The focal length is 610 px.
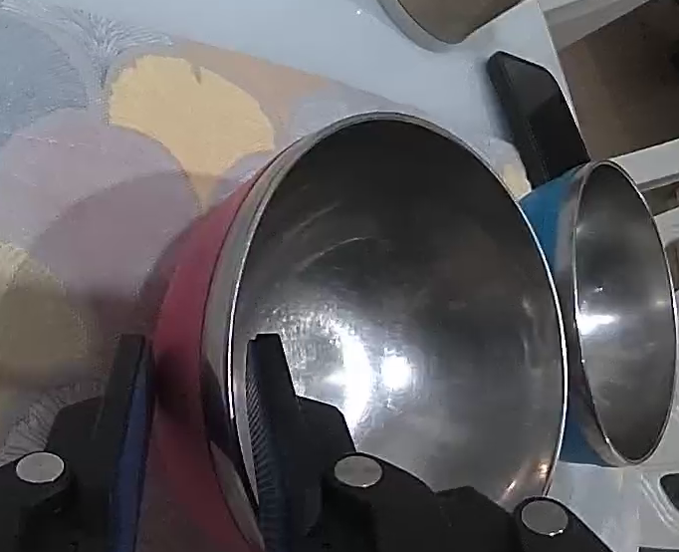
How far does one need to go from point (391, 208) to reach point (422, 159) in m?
0.016

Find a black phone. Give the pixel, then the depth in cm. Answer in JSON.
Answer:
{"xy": [533, 120], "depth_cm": 31.6}

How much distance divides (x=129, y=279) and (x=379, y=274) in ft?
0.229

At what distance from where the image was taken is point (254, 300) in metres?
0.154

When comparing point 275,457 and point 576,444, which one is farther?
point 576,444

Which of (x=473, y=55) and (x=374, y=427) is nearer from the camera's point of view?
(x=374, y=427)

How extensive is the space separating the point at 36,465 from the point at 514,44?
1.193 ft

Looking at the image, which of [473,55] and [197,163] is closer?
[197,163]

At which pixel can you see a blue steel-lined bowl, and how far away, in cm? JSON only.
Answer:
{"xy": [553, 219], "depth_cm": 19.3}

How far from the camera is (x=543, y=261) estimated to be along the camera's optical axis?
170 mm

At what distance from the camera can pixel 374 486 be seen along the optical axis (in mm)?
80

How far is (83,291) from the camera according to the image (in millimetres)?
140

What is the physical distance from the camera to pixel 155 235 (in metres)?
0.156

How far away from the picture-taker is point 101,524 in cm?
7.0

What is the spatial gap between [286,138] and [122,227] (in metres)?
0.066

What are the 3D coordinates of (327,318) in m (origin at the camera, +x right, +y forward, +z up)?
(-0.003, 0.173, -0.012)

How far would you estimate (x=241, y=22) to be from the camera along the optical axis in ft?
0.679

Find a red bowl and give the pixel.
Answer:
[194, 289]

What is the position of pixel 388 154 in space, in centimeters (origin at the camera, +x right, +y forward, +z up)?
(1.3, 15.1, 3.0)

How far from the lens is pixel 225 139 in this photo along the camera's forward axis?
6.95 inches
